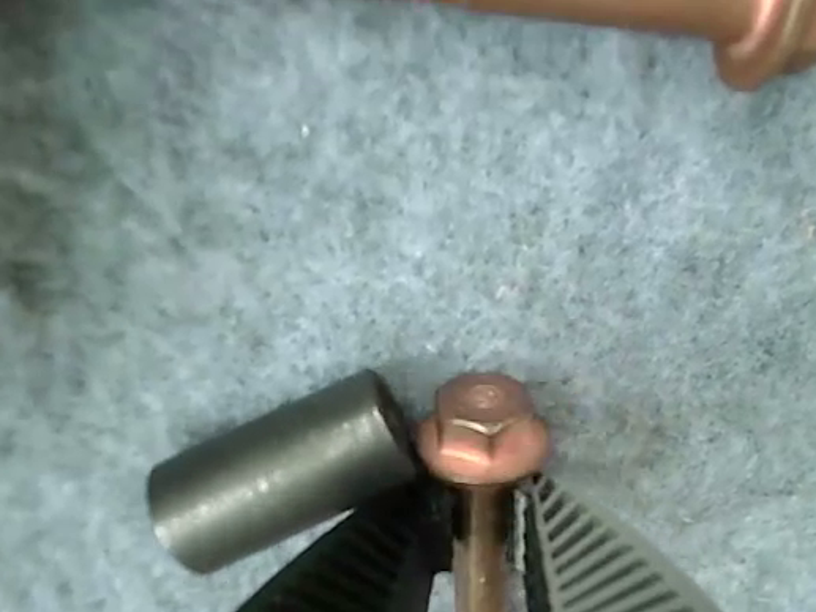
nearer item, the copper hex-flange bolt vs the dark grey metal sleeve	The dark grey metal sleeve.
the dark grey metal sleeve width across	0.7 inches.
